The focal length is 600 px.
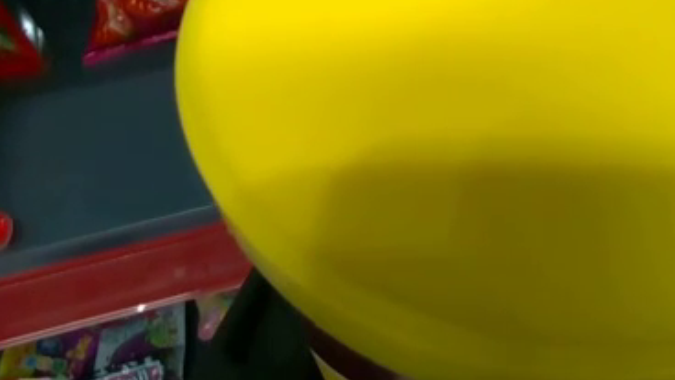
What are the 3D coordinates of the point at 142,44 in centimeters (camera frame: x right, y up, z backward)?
(-13.3, 10.1, -44.1)

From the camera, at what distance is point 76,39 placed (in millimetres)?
460

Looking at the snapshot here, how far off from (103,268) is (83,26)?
22.1 centimetres

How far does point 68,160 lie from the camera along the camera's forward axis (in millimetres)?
374

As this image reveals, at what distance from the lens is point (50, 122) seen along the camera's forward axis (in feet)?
1.33

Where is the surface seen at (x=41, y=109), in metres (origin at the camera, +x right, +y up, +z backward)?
(-0.189, 0.052, -0.417)

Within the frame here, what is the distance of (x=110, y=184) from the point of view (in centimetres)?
35.4

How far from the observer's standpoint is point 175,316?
0.77 metres

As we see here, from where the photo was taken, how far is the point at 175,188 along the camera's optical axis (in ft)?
1.12

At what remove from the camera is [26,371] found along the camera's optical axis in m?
0.76

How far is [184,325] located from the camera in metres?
0.76

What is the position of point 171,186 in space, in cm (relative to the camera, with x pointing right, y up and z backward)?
(-8.9, 0.2, -34.4)

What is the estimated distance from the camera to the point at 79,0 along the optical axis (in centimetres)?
47.8
